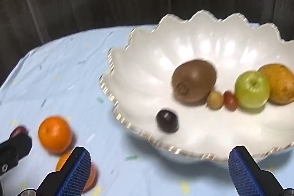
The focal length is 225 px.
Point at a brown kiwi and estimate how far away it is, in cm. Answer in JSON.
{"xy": [194, 81], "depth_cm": 27.3}
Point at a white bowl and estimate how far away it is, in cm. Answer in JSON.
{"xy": [141, 71], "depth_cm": 33.8}
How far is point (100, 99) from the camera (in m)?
0.335
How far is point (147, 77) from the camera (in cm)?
34.1
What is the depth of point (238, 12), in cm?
54.0
